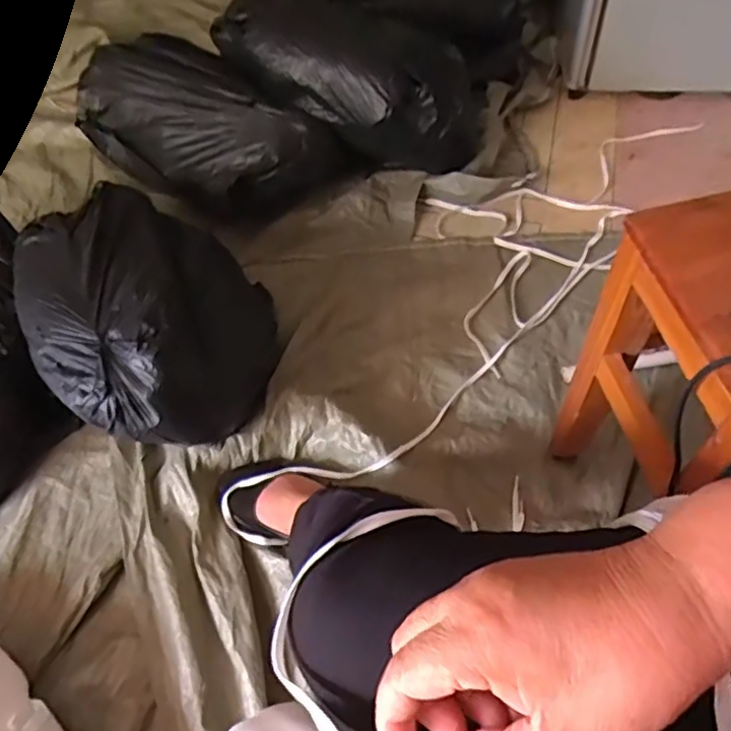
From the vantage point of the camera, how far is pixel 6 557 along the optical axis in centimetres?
84.0

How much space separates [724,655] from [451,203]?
101.3cm

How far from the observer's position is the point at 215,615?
758mm

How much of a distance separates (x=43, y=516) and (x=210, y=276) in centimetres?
41.0

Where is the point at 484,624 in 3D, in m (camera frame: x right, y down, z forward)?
(0.046, 0.100, 0.240)

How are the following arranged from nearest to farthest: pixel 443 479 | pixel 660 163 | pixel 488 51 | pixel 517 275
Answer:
pixel 443 479 < pixel 517 275 < pixel 660 163 < pixel 488 51

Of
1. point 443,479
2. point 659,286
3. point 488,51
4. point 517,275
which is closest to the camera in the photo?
point 659,286

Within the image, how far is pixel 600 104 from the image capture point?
131.8 cm

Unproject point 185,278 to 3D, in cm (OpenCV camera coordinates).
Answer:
(-23.8, -11.5, 82.4)

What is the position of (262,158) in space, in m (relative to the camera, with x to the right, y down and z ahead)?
(-0.170, -0.341, 1.031)

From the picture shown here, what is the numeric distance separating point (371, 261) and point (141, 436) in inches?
21.08

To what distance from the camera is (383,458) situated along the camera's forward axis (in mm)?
823

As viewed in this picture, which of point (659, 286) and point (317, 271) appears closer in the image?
point (659, 286)

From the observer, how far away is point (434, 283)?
107.1cm

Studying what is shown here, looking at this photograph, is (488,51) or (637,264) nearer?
(637,264)

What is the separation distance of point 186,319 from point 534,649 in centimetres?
62.8

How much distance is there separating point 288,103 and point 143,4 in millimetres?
947

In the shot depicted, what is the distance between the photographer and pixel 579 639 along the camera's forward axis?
0.230 m

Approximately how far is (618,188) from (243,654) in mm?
1062

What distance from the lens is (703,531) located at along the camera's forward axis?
0.806ft

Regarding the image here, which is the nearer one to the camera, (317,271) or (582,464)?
(582,464)

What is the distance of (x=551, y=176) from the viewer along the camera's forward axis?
4.113 ft

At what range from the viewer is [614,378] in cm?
63.1
